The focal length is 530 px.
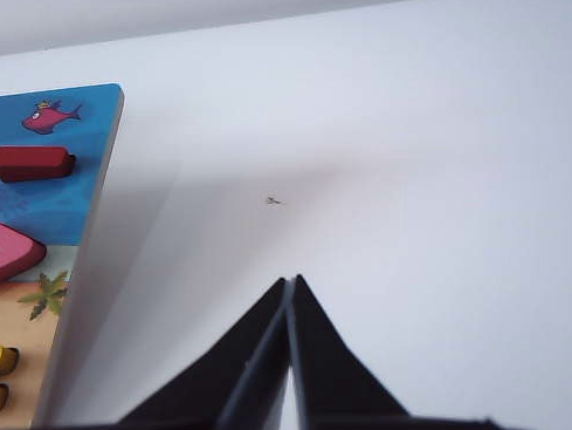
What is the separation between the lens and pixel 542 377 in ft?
0.596

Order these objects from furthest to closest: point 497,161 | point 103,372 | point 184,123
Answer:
1. point 184,123
2. point 497,161
3. point 103,372

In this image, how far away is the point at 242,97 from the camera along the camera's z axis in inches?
15.32

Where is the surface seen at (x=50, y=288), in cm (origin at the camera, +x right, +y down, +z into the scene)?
(-9.3, 2.9, 22.1)

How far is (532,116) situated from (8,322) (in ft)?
0.943

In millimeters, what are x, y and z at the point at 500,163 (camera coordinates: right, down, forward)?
(114, -27, 278)

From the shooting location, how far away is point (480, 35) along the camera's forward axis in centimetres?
40.3

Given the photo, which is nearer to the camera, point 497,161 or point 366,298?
point 366,298

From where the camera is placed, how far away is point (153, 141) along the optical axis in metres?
0.360

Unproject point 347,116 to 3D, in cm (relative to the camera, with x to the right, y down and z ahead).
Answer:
(4.0, -6.4, 34.3)

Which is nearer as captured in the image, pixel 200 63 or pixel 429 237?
pixel 429 237

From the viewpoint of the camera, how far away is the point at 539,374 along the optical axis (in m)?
0.183

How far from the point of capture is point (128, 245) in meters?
0.279

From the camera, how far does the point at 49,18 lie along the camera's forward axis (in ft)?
1.800

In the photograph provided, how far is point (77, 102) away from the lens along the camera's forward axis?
0.274m

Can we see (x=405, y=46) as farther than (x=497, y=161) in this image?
Yes

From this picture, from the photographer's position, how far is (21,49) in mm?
573

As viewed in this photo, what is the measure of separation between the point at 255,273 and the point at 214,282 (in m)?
0.019

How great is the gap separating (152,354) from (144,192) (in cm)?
11.8

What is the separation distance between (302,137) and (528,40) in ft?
0.644

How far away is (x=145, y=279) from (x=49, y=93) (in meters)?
0.111

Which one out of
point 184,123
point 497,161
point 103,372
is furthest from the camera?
point 184,123

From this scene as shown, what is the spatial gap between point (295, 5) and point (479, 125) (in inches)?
10.89
